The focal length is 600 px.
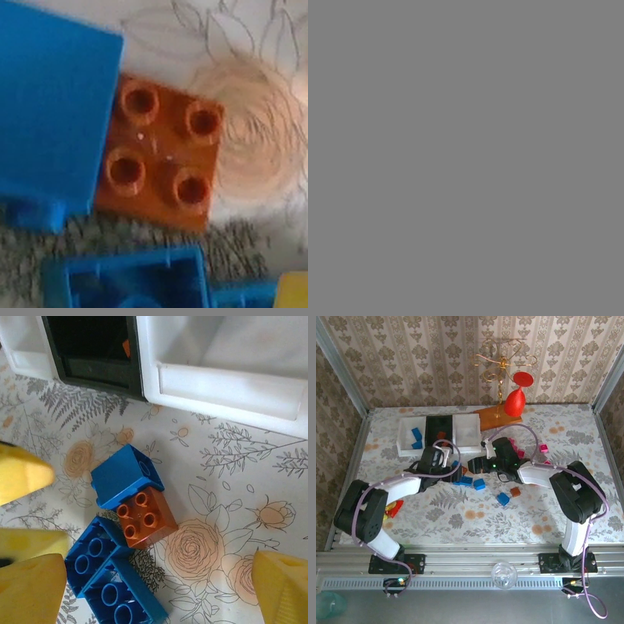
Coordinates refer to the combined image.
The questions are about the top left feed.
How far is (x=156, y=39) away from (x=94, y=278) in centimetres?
7.0

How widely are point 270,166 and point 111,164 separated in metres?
0.059

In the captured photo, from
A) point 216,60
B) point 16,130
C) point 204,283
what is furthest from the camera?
point 216,60

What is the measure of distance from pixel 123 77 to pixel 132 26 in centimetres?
3.2

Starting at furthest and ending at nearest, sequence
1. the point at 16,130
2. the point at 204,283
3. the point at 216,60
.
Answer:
the point at 216,60, the point at 204,283, the point at 16,130

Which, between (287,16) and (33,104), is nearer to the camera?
(33,104)

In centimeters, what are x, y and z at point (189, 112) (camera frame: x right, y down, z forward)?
(0.8, -1.0, 14.0)

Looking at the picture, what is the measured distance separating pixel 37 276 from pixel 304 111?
0.091 metres

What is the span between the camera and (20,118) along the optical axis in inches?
4.56

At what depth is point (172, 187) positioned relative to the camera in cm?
13.4

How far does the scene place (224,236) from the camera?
0.166 meters

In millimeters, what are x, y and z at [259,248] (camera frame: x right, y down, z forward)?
(27, 25, 169)

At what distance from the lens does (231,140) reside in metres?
0.171

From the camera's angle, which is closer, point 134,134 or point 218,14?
point 134,134

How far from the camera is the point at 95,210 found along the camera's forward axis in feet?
0.500

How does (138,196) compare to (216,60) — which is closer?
(138,196)

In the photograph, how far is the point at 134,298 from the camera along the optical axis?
0.130 metres

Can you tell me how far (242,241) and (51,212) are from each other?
2.60 inches

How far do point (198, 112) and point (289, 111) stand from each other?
47mm

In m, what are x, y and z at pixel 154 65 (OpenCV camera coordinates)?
(0.000, -0.024, 0.165)

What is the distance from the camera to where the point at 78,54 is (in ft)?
0.402

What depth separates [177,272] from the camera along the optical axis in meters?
0.136

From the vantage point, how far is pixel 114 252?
153 millimetres
